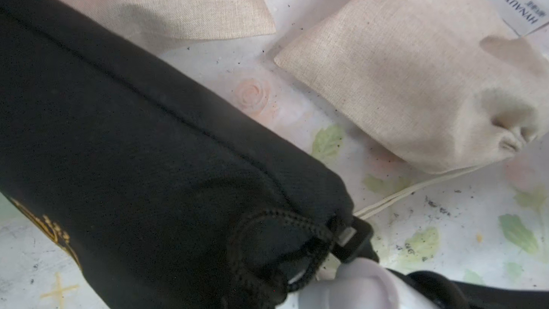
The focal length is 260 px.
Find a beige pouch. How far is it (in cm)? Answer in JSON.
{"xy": [417, 61], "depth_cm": 20.0}
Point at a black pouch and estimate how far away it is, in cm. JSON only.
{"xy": [100, 141], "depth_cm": 10.4}
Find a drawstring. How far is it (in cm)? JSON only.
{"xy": [270, 290], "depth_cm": 8.4}
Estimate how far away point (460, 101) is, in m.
0.190
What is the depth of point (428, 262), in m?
0.259
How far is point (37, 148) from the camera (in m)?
0.108
